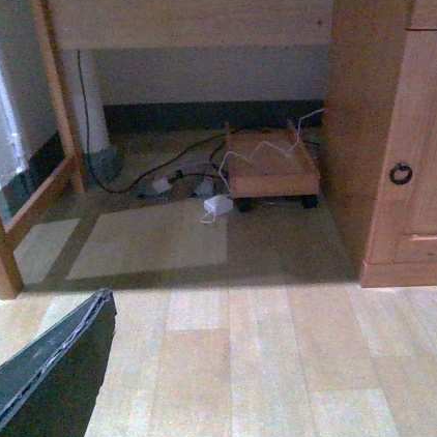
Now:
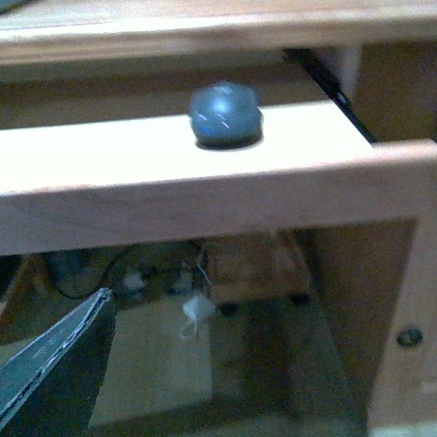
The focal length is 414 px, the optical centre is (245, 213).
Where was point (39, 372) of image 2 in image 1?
on the gripper
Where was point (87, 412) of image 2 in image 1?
on the gripper
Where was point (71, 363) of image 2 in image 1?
on the gripper
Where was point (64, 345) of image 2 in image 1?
on the gripper
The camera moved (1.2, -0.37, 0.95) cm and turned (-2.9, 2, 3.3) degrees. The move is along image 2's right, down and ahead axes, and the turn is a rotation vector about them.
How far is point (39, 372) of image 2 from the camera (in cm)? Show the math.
Same point in image 1: it moves with the camera, so can't triangulate
Depth by eye ≈ 7.1 cm
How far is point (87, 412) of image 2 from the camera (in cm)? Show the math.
Same point in image 1: it moves with the camera, so can't triangulate
Depth by eye ≈ 8.8 cm
